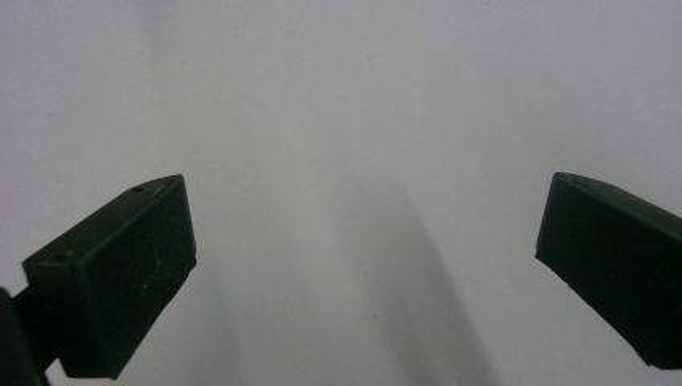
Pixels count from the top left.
Prompt: distance camera the spot at pixel x=205, y=174
Response: Roughly 17.8 centimetres from the viewpoint.

Prompt: Tell me if the spot at pixel x=507, y=230 is farther away than the spot at pixel x=671, y=253. Reply YES or NO.
Response: YES.

Prompt: What's the distance between the spot at pixel x=76, y=344 and the spot at pixel x=115, y=29?
Response: roughly 22.6 centimetres

Prompt: For this image, determine the depth of the spot at pixel x=501, y=250.
Response: Close to 15.6 centimetres.

